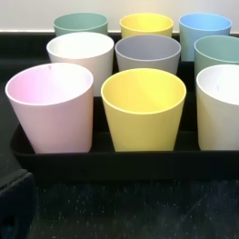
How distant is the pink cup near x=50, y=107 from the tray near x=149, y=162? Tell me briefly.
Roughly 3.9 in.
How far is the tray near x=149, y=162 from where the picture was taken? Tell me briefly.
10.6 in from the camera.
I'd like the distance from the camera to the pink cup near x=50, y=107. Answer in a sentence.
It's roughly 10.1 in from the lens.
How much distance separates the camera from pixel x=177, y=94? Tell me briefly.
Somewhere near 10.7 in.
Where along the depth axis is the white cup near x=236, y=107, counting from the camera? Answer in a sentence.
The depth is 9.3 in.
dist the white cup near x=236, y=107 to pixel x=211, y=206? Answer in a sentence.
I'd say 3.6 in.
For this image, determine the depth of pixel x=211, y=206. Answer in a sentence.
The depth is 10.1 in.
